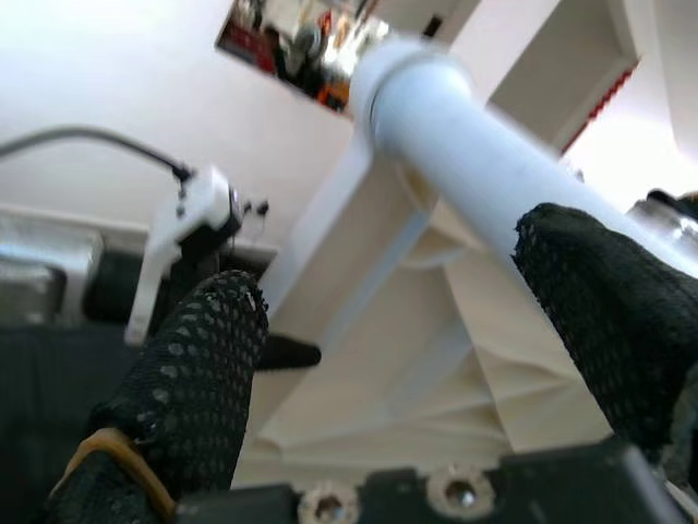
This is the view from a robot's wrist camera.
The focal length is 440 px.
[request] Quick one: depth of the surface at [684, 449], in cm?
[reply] 5.8
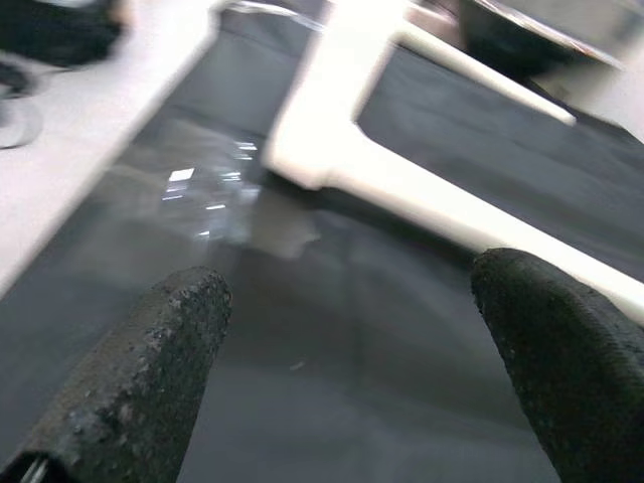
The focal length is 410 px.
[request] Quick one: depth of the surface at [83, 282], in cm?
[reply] 19.8
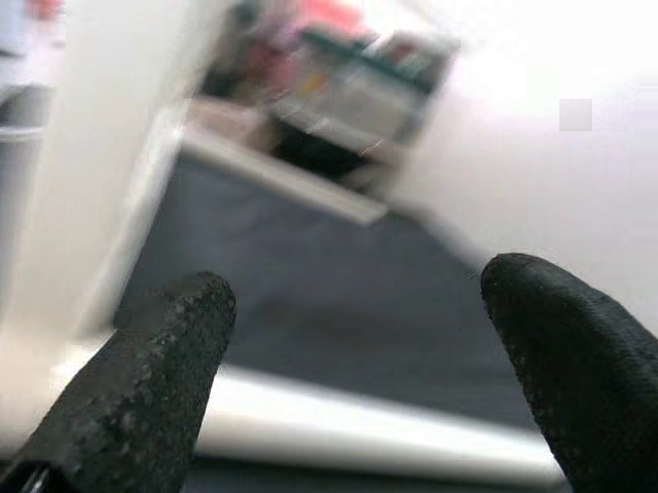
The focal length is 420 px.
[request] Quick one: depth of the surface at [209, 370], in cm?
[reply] 8.3
